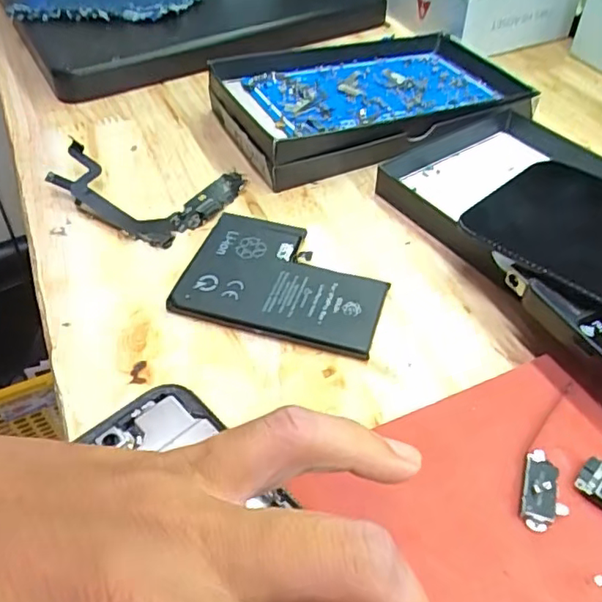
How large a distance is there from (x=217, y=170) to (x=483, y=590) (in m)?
0.238

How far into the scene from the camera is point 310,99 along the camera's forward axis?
0.333m

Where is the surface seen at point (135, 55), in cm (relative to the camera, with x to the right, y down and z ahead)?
(-10.5, -15.6, 37.1)

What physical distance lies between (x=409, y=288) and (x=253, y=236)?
0.253 feet

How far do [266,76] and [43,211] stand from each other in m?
0.151

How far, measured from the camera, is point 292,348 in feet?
0.788

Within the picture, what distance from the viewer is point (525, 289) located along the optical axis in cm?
22.9

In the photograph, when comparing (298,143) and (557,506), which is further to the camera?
(298,143)

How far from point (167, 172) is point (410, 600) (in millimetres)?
262

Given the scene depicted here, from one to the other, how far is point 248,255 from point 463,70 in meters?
0.209

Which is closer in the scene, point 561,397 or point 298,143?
point 561,397

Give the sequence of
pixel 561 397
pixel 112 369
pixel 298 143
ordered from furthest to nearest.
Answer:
pixel 298 143
pixel 112 369
pixel 561 397

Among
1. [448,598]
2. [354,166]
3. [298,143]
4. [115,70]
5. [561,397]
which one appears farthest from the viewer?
[115,70]

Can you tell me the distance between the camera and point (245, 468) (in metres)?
0.139

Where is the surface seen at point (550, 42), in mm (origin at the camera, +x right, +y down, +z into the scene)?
(173, -180, 405)

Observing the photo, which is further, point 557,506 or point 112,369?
point 112,369

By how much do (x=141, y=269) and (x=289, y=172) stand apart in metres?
0.091

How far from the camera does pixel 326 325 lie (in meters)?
0.242

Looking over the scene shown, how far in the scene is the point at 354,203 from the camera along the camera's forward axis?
0.302 m

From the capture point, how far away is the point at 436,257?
0.276 m

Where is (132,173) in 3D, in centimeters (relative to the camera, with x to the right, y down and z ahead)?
(-9.6, -7.2, 33.1)

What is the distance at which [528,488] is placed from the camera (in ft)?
0.612

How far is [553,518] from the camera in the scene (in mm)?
181
